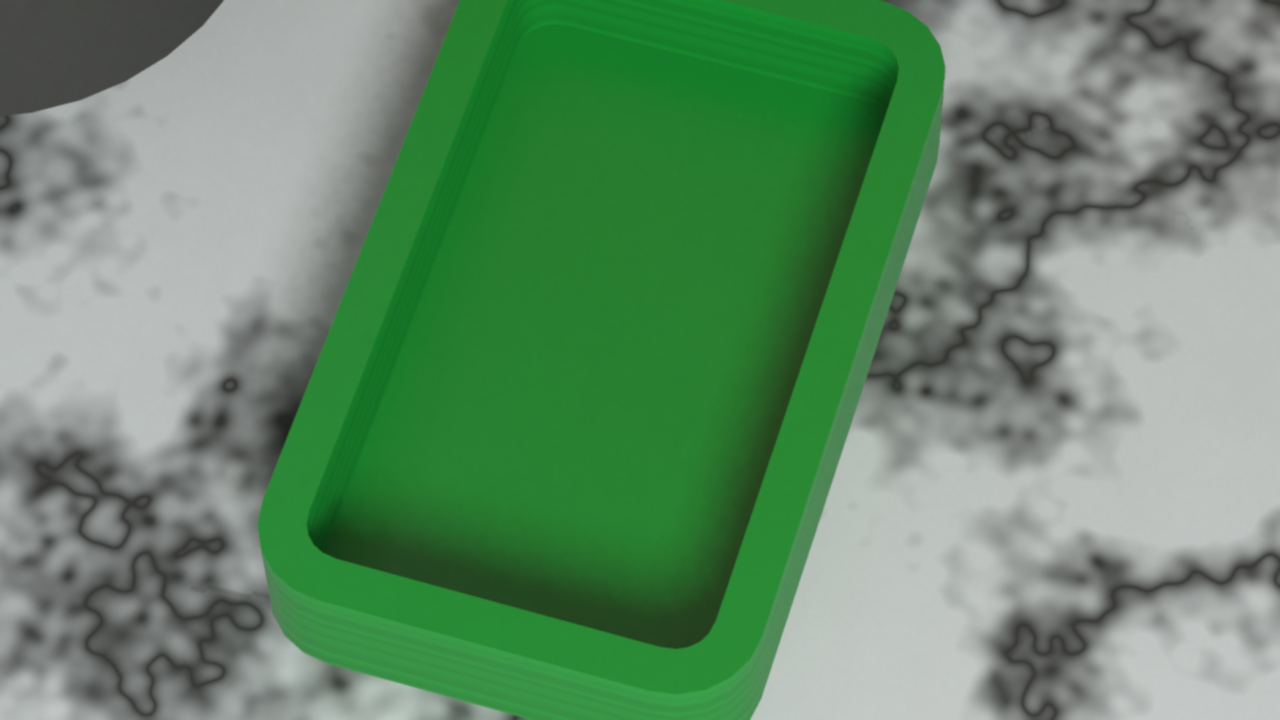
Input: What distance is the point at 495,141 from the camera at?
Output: 27.9 inches
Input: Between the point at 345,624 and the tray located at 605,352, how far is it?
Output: 2.5 inches
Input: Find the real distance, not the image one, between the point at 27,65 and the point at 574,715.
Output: 5.3 inches
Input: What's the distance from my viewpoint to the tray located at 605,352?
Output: 27.2 inches
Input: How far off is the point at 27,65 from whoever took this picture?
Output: 27.8 inches
